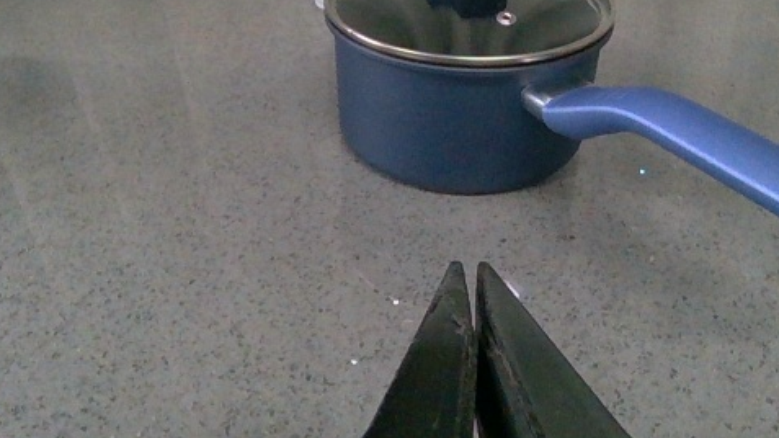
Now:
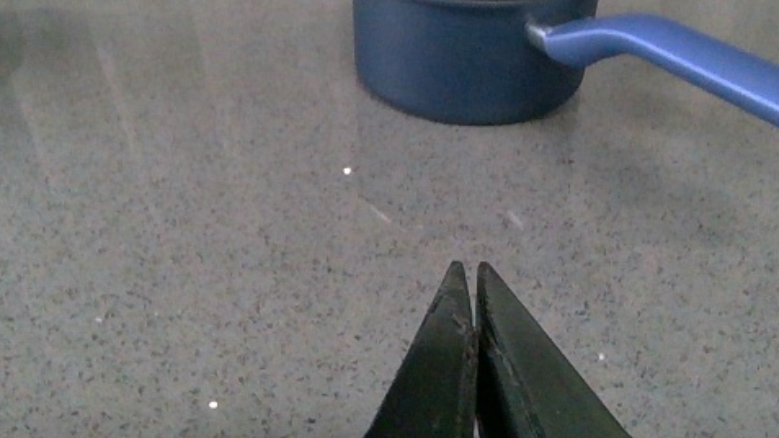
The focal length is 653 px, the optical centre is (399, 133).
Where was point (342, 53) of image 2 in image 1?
[326, 107]
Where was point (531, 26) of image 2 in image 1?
[528, 94]
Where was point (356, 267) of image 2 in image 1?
[339, 374]
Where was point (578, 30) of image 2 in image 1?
[580, 104]
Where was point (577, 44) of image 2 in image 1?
[578, 118]
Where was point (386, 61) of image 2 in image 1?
[372, 126]
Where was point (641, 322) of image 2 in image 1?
out of view
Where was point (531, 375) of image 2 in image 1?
on the gripper
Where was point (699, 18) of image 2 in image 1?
[702, 63]
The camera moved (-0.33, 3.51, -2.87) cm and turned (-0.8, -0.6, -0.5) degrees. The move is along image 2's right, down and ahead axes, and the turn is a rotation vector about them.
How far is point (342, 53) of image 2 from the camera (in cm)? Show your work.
Match in image 1: (326, 107)
Lens distortion: small
With the camera's turn undone = (326, 107) rotated by (0.8, 0.6, 0.5) degrees = (333, 97)
Disparity in y = 97 - 53 = 44 px
Pixels from centre = 97 - 133 = -36 px
Depth = (focal length · move down - pixels from centre · move ahead) / disparity = (653 · 3.51 - (-36) · (-2.87)) / 44 = (2292.03 - 103.32) / 44 = 2188.71 / 44 = 49.7 cm
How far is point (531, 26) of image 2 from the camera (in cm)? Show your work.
Match in image 1: (528, 94)
Lens distortion: small
With the camera's turn undone = (528, 94) rotated by (0.8, 0.6, 0.5) degrees = (536, 86)
Disparity in y = 86 - 26 = 60 px
Pixels from centre = 86 - 133 = -47 px
Depth = (focal length · move down - pixels from centre · move ahead) / disparity = (653 · 3.51 - (-47) · (-2.87)) / 60 = (2292.03 - 134.89) / 60 = 2157.14 / 60 = 36.0 cm
